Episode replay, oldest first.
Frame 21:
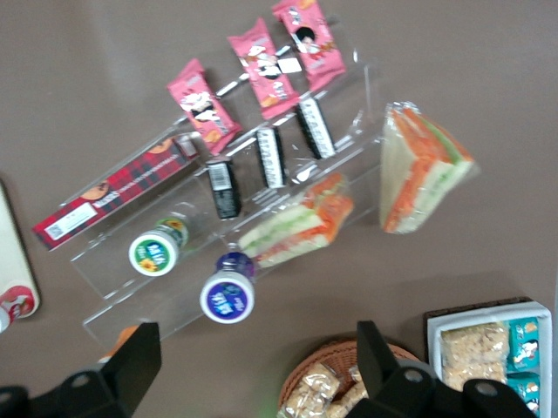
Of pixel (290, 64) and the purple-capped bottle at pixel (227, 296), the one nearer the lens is the purple-capped bottle at pixel (227, 296).
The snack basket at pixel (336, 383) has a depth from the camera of 58.1 cm.
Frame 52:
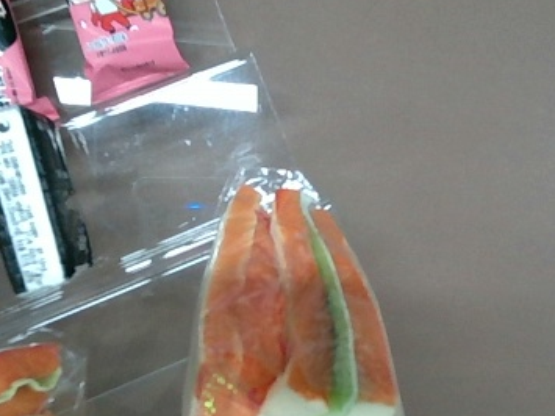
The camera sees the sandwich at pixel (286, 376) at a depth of 14.7 cm.
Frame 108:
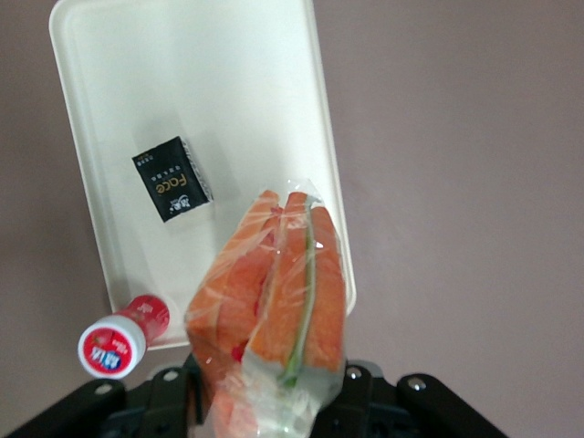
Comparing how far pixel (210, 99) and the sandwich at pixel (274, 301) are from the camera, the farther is pixel (210, 99).
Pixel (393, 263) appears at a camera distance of 38.2 cm.
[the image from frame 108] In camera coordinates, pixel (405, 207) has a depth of 37.5 cm.
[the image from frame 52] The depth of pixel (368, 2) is 40.6 cm.
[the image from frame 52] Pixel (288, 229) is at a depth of 21.5 cm.
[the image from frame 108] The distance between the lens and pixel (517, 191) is 37.0 cm.
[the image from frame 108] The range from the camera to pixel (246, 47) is 36.1 cm.
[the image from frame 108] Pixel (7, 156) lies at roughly 38.0 cm from the camera.
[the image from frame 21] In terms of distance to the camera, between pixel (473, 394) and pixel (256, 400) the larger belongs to pixel (256, 400).
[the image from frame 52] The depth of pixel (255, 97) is 39.8 cm.
